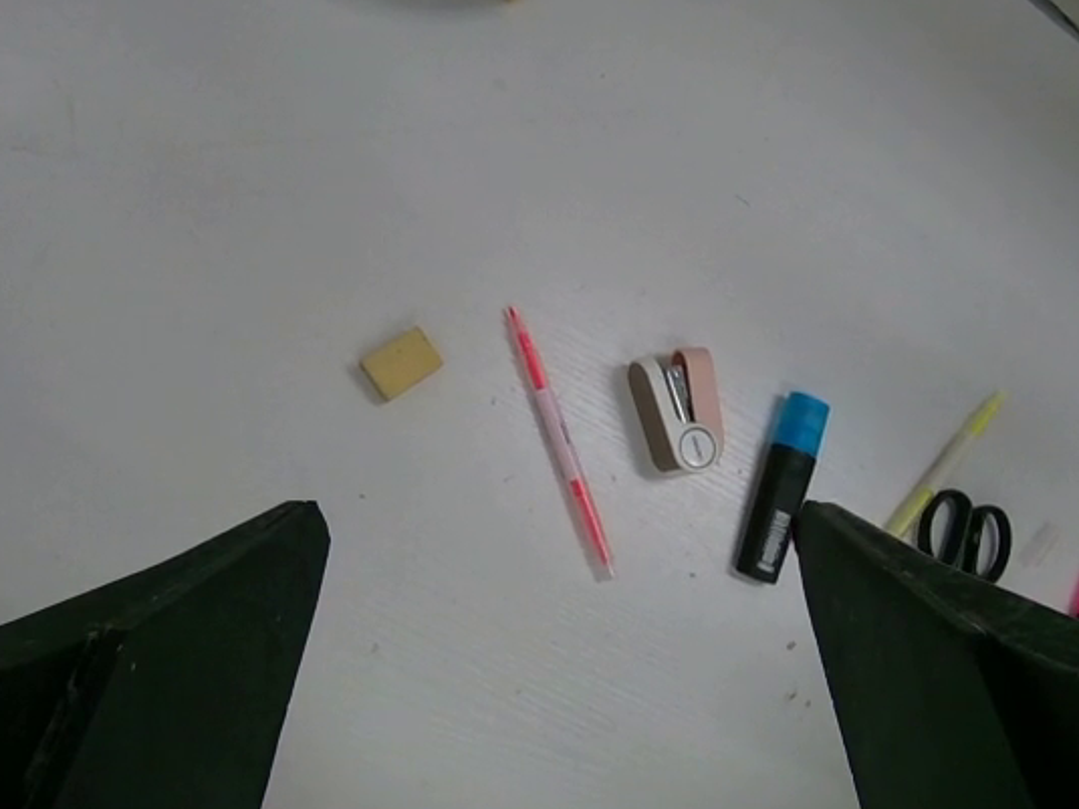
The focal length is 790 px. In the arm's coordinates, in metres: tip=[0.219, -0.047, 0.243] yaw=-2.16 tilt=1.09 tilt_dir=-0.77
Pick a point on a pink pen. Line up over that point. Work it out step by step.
Pink pen: at (547, 404)
Spot straight below the gripper: (413, 548)
Offset right in the picture ≈ 0.063 m
Offset up in the picture ≈ 0.072 m
Picture right, in the arm's axes = (cos(yaw), sin(yaw)) = (cos(-2.16), sin(-2.16)) = (-0.556, -0.831)
Picture up, in the arm's axes = (-sin(yaw), cos(yaw)) = (0.831, -0.556)
Move = offset right * picture right + offset up * picture up = 0.063 * (-0.556, -0.831) + 0.072 * (0.831, -0.556) = (0.025, -0.092) m
New position = tip + move = (0.219, -0.047) + (0.025, -0.092) = (0.244, -0.139) m
Length of the move = sqrt(0.025^2 + (-0.092)^2) = 0.095 m
Lined up before the move (within 0.02 m)? 0.095 >= 0.02, so no
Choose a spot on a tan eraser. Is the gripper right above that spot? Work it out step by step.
Tan eraser: at (404, 360)
Spot straight below the gripper: (413, 548)
Offset right in the picture ≈ -0.009 m
Offset up in the picture ≈ 0.087 m
Picture right, in the arm's axes = (cos(yaw), sin(yaw)) = (cos(-2.16), sin(-2.16)) = (-0.556, -0.831)
Picture up, in the arm's axes = (-sin(yaw), cos(yaw)) = (0.831, -0.556)
Move = offset right * picture right + offset up * picture up = -0.009 * (-0.556, -0.831) + 0.087 * (0.831, -0.556) = (0.077, -0.041) m
New position = tip + move = (0.219, -0.047) + (0.077, -0.041) = (0.296, -0.088) m
Length of the move = sqrt(0.077^2 + (-0.041)^2) = 0.087 m
Lined up (within 0.02 m)? 0.087 >= 0.02, so no
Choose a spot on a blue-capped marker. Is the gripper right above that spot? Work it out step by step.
Blue-capped marker: at (797, 434)
Spot straight below the gripper: (413, 548)
Offset right in the picture ≈ 0.202 m
Offset up in the picture ≈ 0.062 m
Picture right, in the arm's axes = (cos(yaw), sin(yaw)) = (cos(-2.16), sin(-2.16)) = (-0.556, -0.831)
Picture up, in the arm's axes = (-sin(yaw), cos(yaw)) = (0.831, -0.556)
Move = offset right * picture right + offset up * picture up = 0.202 * (-0.556, -0.831) + 0.062 * (0.831, -0.556) = (-0.061, -0.202) m
New position = tip + move = (0.219, -0.047) + (-0.061, -0.202) = (0.158, -0.249) m
Length of the move = sqrt((-0.061)^2 + (-0.202)^2) = 0.211 m
Lined up (within 0.02 m)? 0.211 >= 0.02, so no
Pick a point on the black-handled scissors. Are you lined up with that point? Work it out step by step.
Black-handled scissors: at (969, 521)
Spot straight below the gripper: (413, 548)
Offset right in the picture ≈ 0.326 m
Offset up in the picture ≈ 0.016 m
Picture right, in the arm's axes = (cos(yaw), sin(yaw)) = (cos(-2.16), sin(-2.16)) = (-0.556, -0.831)
Picture up, in the arm's axes = (-sin(yaw), cos(yaw)) = (0.831, -0.556)
Move = offset right * picture right + offset up * picture up = 0.326 * (-0.556, -0.831) + 0.016 * (0.831, -0.556) = (-0.168, -0.280) m
New position = tip + move = (0.219, -0.047) + (-0.168, -0.280) = (0.051, -0.327) m
Length of the move = sqrt((-0.168)^2 + (-0.280)^2) = 0.327 m
Lined up (within 0.02 m)? 0.327 >= 0.02, so no
